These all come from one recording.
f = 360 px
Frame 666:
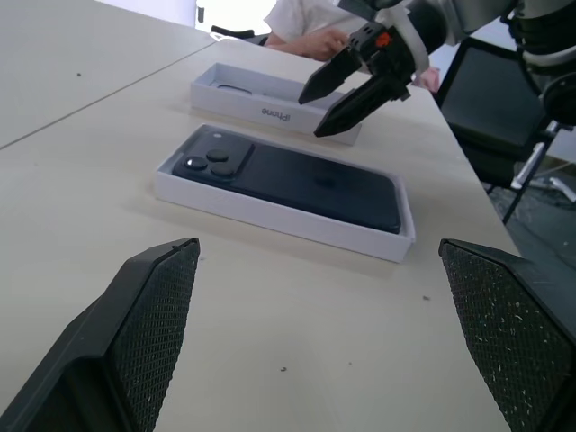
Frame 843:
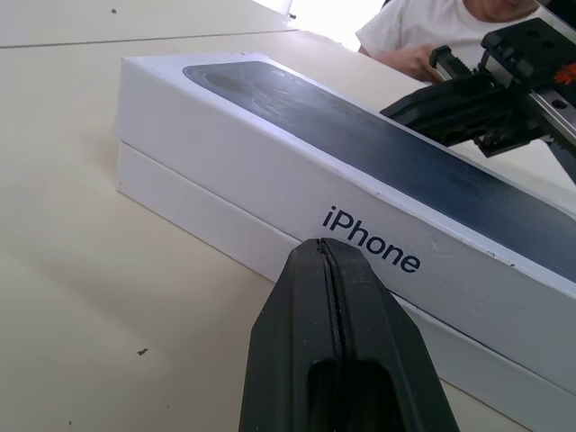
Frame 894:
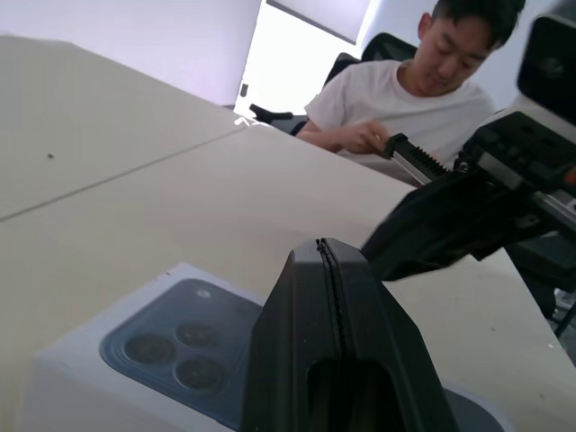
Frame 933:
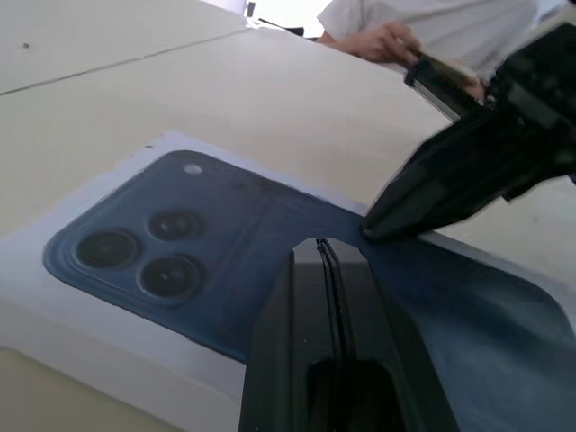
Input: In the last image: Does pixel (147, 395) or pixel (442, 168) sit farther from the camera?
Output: Pixel (442, 168)
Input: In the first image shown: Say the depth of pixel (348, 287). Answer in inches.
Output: About 8.2 inches
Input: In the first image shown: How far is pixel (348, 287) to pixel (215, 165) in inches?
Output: About 4.5 inches
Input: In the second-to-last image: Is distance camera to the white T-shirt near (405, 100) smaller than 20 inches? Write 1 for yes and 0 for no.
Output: 0
